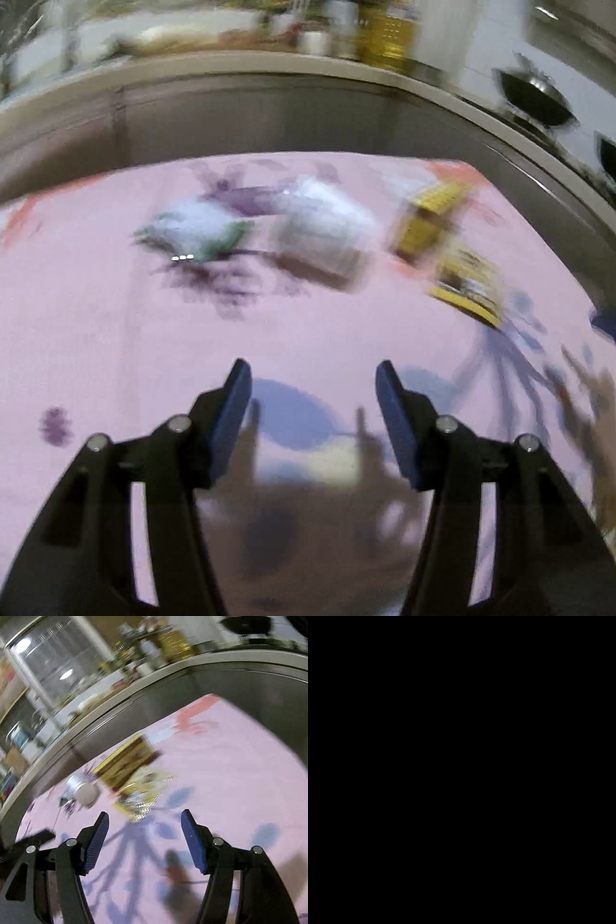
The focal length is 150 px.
Is the white container @ (x=82, y=788) less than 10 cm from the camera?
Answer:
Nope
How far back from the lens is the yellow foil packet @ (x=143, y=796), in centimeters? Round it. Answer in a sentence.
Answer:
I'd estimate 24 cm.
What's the depth to the yellow box @ (x=124, y=763), in centimeters? Round it. Tell me briefly.
Answer:
About 28 cm from the camera.
What's the difference between how far the spot at (x=178, y=750) is and how far the spot at (x=252, y=824) is from the camera, in centimeters? Round it. Tell me briefly.
Answer:
15 cm.
